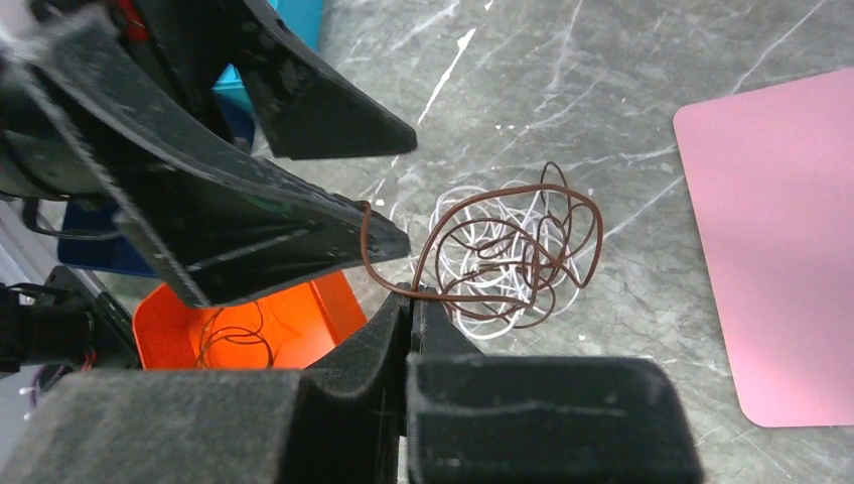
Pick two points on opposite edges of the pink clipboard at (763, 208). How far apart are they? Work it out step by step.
Real size ≈ 22.2 cm
Edges: (763, 89), (763, 426)
Size in pixels = 426 - 89 = 337 px
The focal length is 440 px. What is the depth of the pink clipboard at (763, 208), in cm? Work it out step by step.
Distance from the camera = focal length × real size / size in pixels = 440 × 22.2 / 337 = 29.0 cm
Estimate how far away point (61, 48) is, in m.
0.102
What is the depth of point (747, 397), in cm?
27.1
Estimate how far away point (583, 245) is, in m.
0.325
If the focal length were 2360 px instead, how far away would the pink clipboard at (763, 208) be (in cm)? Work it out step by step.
Distance from the camera = focal length × real size / size in pixels = 2360 × 22.2 / 337 = 155.5 cm
